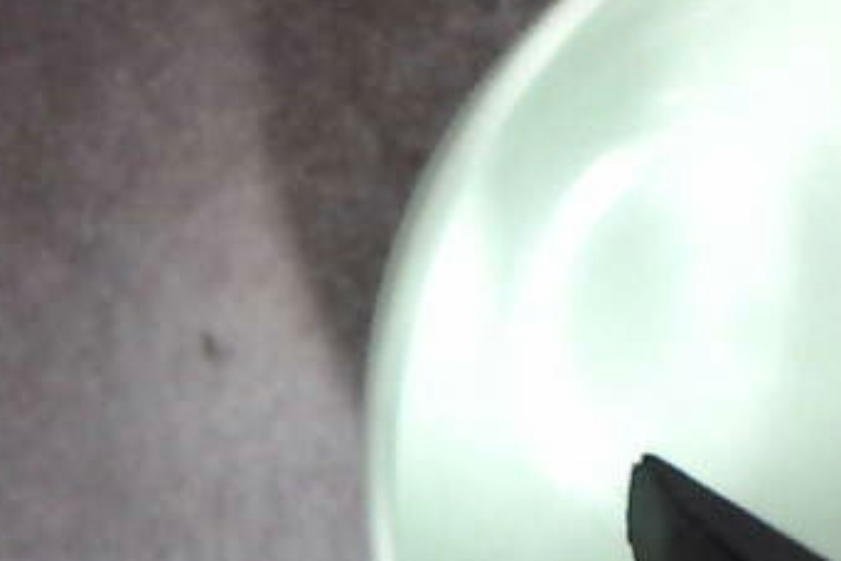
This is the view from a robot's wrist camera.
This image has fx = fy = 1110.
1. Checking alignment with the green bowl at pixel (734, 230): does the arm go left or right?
right
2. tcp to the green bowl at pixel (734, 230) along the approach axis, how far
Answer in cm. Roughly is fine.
5
